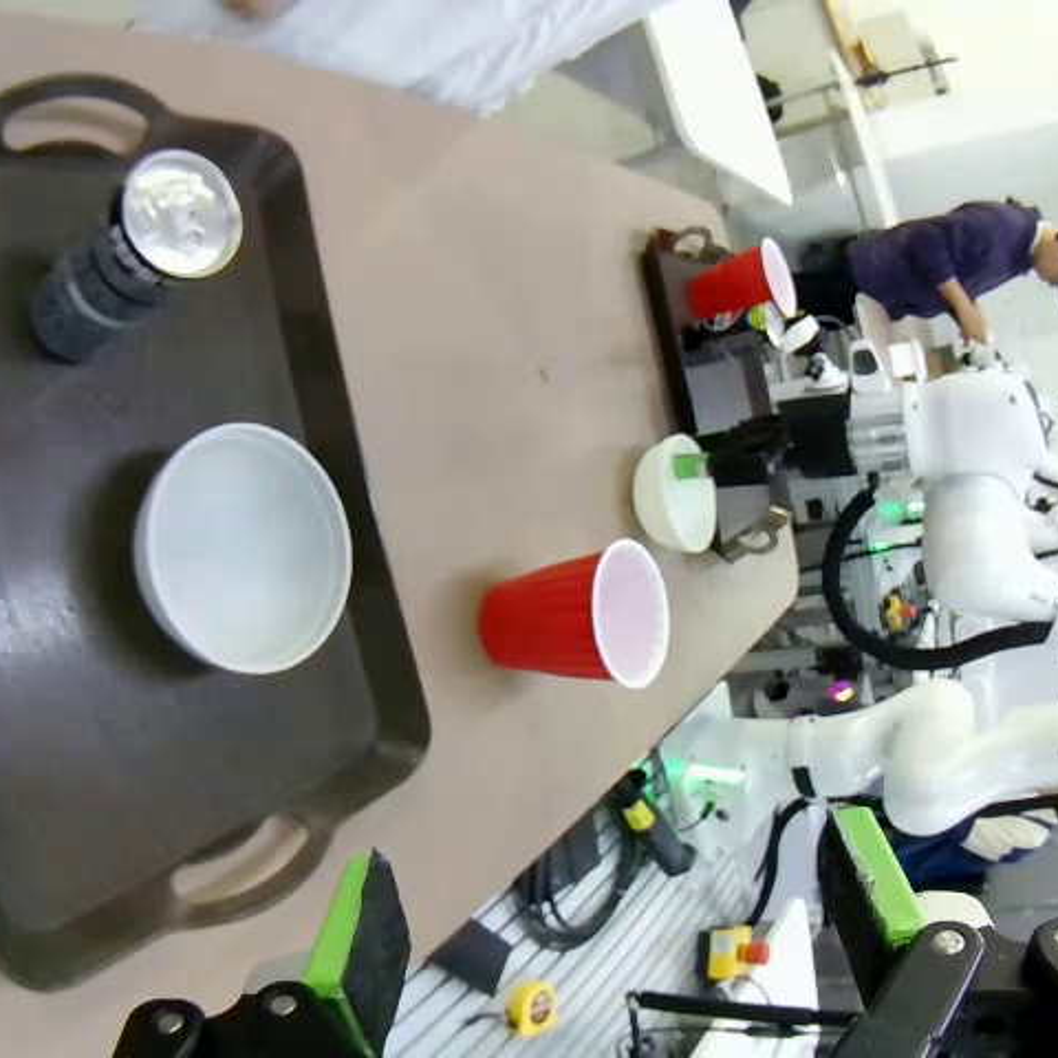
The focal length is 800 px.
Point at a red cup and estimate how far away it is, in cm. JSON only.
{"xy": [587, 618], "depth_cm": 48.8}
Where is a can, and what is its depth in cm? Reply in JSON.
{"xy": [170, 230], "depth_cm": 24.4}
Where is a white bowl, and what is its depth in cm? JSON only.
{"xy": [239, 530], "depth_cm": 36.8}
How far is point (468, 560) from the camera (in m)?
0.55
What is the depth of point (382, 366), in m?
0.50
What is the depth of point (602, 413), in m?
0.74
